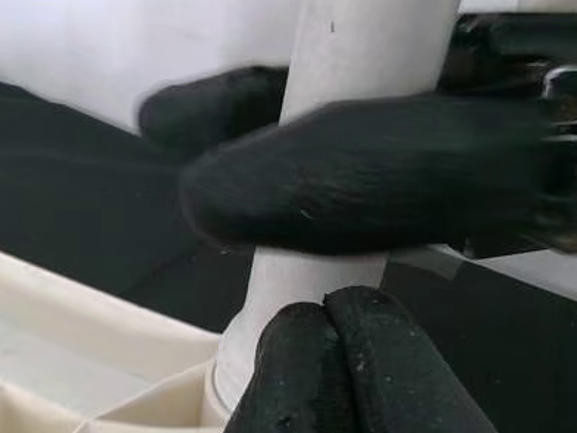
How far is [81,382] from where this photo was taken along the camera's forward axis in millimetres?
211

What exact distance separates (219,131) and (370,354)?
4.44 inches

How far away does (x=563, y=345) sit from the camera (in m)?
0.326

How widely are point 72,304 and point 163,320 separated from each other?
0.129 feet

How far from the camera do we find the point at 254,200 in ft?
0.320

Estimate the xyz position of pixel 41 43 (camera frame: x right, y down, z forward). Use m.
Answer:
(-0.212, -0.148, 0.525)

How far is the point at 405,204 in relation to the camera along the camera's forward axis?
0.331 feet

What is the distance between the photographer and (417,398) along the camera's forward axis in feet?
0.208

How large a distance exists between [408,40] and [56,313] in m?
0.175

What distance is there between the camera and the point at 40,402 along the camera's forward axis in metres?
0.168

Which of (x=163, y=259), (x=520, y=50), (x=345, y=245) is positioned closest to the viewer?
(x=345, y=245)

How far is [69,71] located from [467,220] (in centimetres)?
48.3

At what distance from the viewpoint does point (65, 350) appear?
0.227m

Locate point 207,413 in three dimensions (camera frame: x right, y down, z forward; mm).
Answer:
(-24, 57, 171)

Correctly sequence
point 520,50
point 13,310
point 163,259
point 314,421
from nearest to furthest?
point 314,421
point 520,50
point 13,310
point 163,259

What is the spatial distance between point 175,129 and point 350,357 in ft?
0.358

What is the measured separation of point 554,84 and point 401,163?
5.7cm

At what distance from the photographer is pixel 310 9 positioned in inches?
4.73

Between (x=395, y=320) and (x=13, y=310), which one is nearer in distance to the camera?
(x=395, y=320)

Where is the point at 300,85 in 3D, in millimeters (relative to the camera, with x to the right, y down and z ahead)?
(2, -27, 126)

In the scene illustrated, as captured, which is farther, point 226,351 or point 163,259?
point 163,259

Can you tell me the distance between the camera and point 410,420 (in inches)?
2.39
